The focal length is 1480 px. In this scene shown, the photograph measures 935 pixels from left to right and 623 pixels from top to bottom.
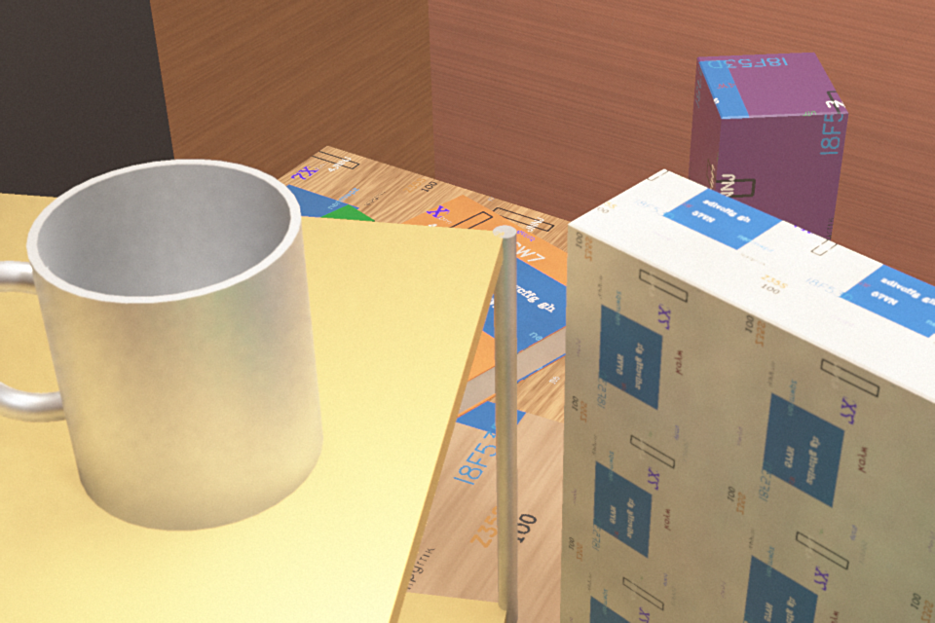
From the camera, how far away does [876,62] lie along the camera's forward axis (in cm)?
105.4

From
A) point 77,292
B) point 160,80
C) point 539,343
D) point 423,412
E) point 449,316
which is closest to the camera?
point 77,292

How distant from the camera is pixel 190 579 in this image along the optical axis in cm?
45.9

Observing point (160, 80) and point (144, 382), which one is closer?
point (144, 382)

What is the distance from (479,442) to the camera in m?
0.870

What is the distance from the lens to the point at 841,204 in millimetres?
1129

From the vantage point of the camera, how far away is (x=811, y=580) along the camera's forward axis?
51.3 centimetres

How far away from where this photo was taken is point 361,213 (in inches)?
41.54

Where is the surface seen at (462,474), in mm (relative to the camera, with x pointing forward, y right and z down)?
(847, -3, 94)

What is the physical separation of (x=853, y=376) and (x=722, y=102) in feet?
1.152

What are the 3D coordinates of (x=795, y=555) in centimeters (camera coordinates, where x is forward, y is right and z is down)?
(51.3, 11.4, 8.5)

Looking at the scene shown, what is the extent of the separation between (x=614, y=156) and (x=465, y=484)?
0.465 meters

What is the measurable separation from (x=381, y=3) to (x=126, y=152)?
2.171 m

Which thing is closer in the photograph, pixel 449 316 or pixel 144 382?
pixel 144 382

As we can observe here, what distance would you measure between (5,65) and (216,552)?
0.745 meters

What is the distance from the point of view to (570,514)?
0.602 metres

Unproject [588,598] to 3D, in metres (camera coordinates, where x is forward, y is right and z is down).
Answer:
(0.619, 0.051, 0.120)

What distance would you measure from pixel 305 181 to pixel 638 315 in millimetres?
643

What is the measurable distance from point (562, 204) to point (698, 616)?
0.746 meters

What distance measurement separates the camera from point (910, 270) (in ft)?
3.686

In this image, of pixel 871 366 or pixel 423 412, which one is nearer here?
pixel 871 366

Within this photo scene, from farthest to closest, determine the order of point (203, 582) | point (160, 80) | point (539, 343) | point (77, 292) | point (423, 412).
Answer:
point (160, 80) > point (539, 343) > point (423, 412) > point (203, 582) > point (77, 292)

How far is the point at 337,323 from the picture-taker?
569 mm
